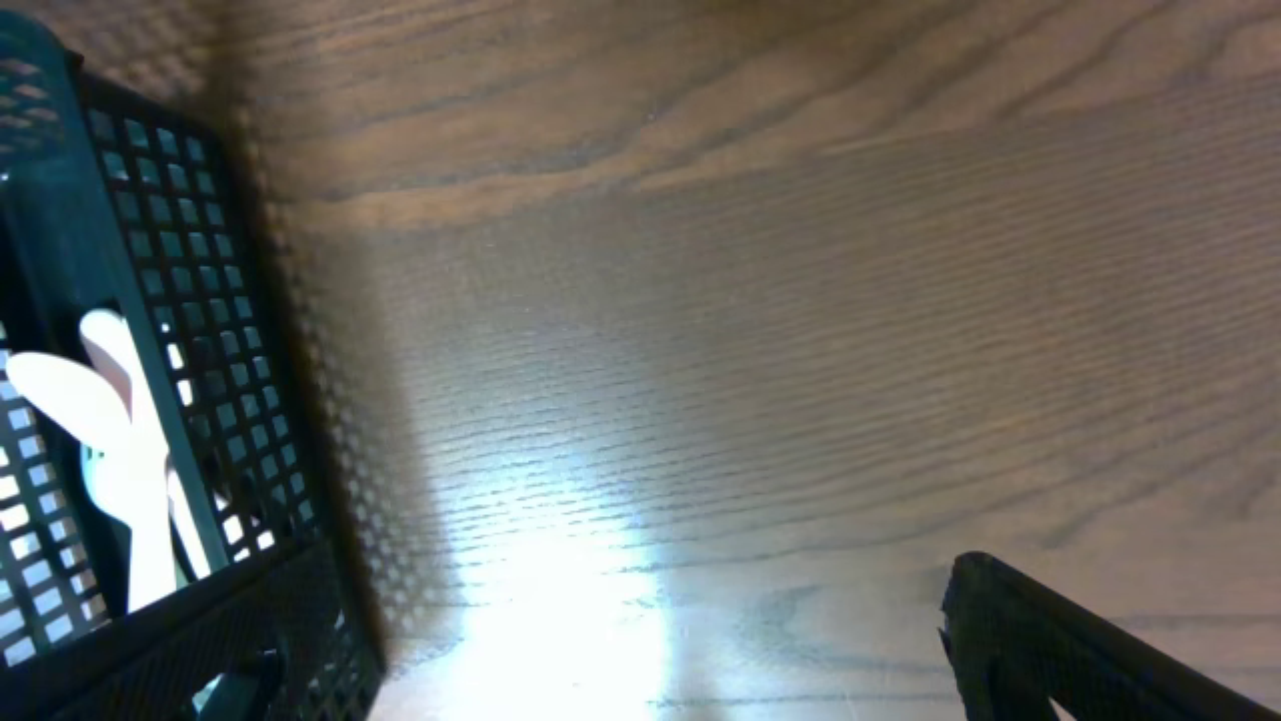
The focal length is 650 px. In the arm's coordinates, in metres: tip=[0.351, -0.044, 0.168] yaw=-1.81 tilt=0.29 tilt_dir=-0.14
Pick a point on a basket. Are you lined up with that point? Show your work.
Basket: pixel (127, 231)
Spot straight below the gripper: (649, 382)
Gap right in the picture ~ -0.152 m
Gap up in the picture ~ 0.059 m
Picture right, in the arm's axes = (cos(yaw), sin(yaw)) = (cos(-1.81), sin(-1.81)) = (-0.237, -0.972)
Picture up, in the arm's axes = (-sin(yaw), cos(yaw)) = (0.972, -0.237)
Move = gap right * picture right + gap up * picture up = -0.152 * (-0.237, -0.972) + 0.059 * (0.972, -0.237) = (0.093, 0.134) m
Goal = tip + move = (0.351, -0.044) + (0.093, 0.134) = (0.444, 0.090) m
Length of the move = sqrt(0.093**2 + 0.134**2) = 0.163 m
Lined up (within 0.02 m)? 0.163 >= 0.02, so no
